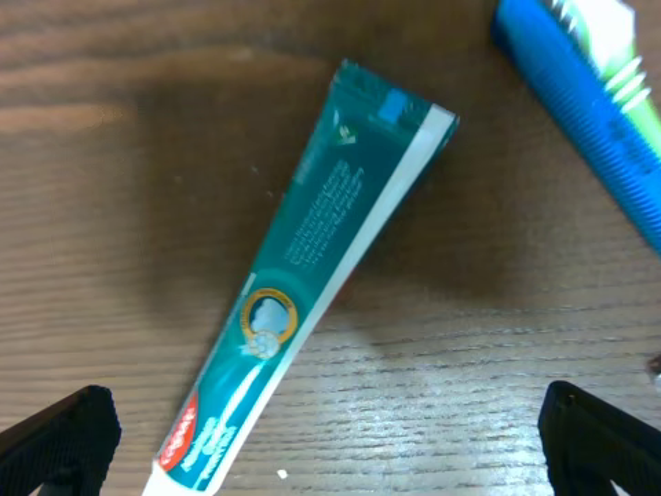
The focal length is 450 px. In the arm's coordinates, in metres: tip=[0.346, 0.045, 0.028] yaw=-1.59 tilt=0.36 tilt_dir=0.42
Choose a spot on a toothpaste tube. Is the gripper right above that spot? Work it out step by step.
Toothpaste tube: pixel (383, 131)
Spot straight below the gripper: (335, 346)
Error right in the image ≈ 0.012 m
Error up in the image ≈ 0.061 m
Image right, in the arm's axes = (cos(yaw), sin(yaw)) = (cos(-1.59), sin(-1.59)) = (-0.019, -1.000)
Image up, in the arm's axes = (-sin(yaw), cos(yaw)) = (1.000, -0.019)
Move = error right × image right + error up × image up = 0.012 × (-0.019, -1.000) + 0.061 × (1.000, -0.019) = (0.061, -0.013) m
Target = tip + move = (0.346, 0.045) + (0.061, -0.013) = (0.407, 0.032) m
Length of the move = √(0.061² + (-0.013)²) = 0.062 m
Lined up (within 0.02 m)? 0.062 ≥ 0.02, so no
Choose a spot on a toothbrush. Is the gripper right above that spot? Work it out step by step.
Toothbrush: pixel (566, 40)
Spot straight below the gripper: (335, 346)
Error right in the image ≈ 0.053 m
Error up in the image ≈ 0.081 m
Image right, in the arm's axes = (cos(yaw), sin(yaw)) = (cos(-1.59), sin(-1.59)) = (-0.019, -1.000)
Image up, in the arm's axes = (-sin(yaw), cos(yaw)) = (1.000, -0.019)
Move = error right × image right + error up × image up = 0.053 × (-0.019, -1.000) + 0.081 × (1.000, -0.019) = (0.080, -0.055) m
Target = tip + move = (0.346, 0.045) + (0.080, -0.055) = (0.426, -0.010) m
Length of the move = √(0.080² + (-0.055)²) = 0.097 m
Lined up (within 0.02 m)? 0.097 ≥ 0.02, so no
